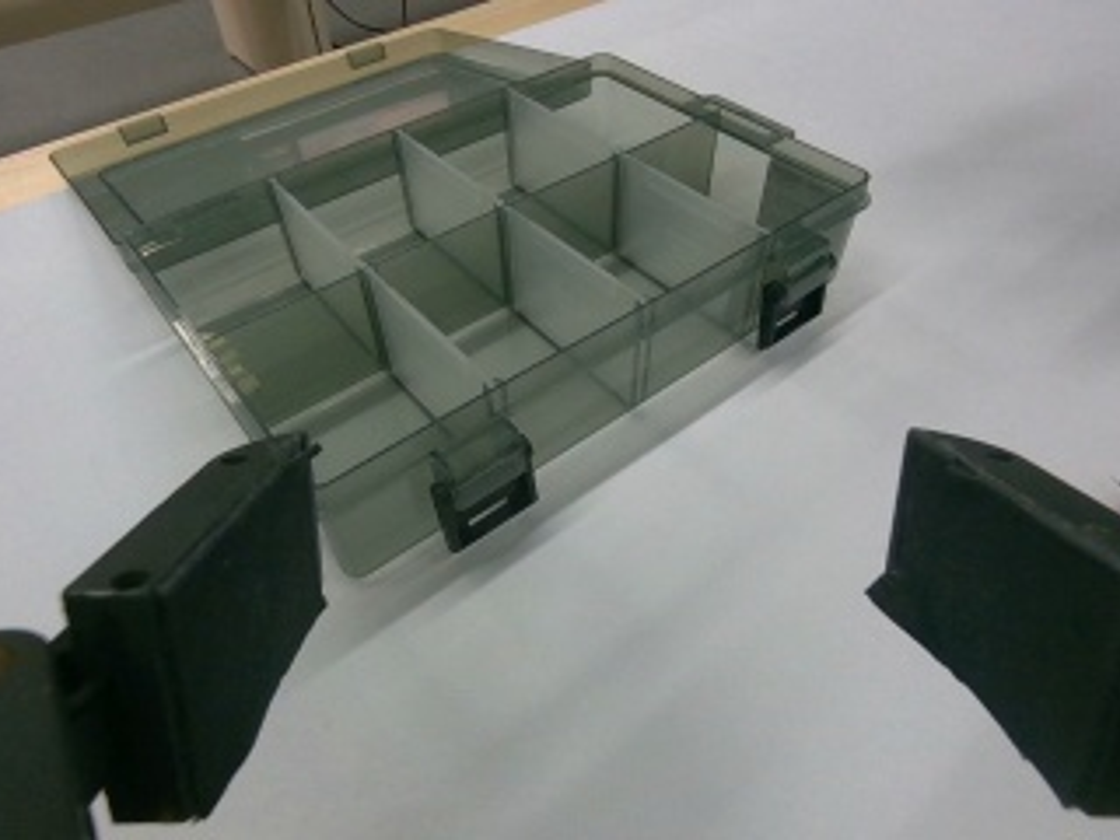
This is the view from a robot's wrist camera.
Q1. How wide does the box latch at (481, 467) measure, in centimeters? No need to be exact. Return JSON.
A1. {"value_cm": 3}

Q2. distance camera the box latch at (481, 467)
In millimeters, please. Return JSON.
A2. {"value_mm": 180}

